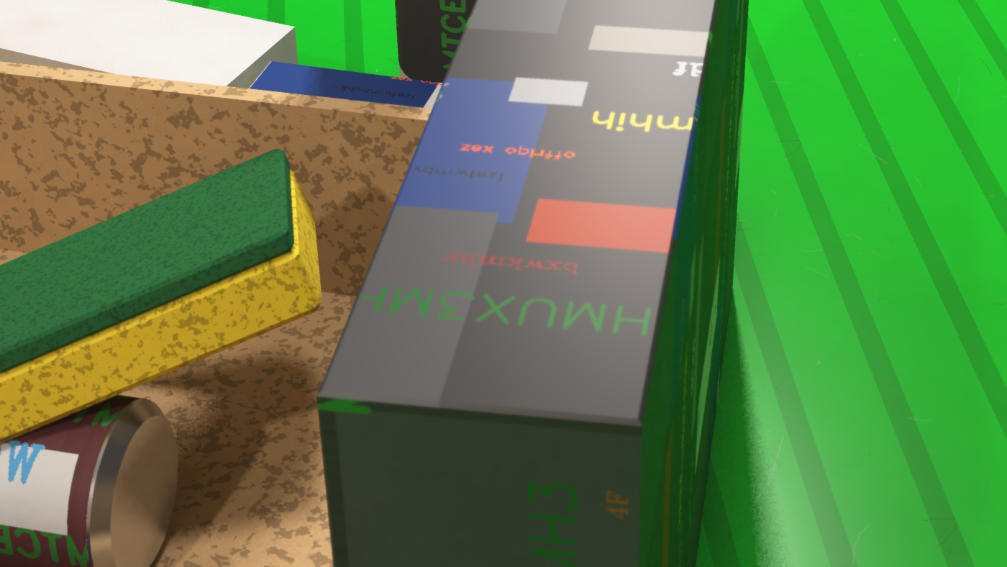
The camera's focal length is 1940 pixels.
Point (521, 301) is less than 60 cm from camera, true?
yep
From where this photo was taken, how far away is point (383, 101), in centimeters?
The camera is 63.0 cm from point (383, 101).
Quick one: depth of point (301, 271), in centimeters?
Looks like 50.6 cm.
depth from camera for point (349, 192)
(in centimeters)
It's roughly 63.1 cm from the lens.
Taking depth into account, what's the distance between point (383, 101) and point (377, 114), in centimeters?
My estimate is 2.0 cm.
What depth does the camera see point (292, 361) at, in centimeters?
Its depth is about 62.6 cm.
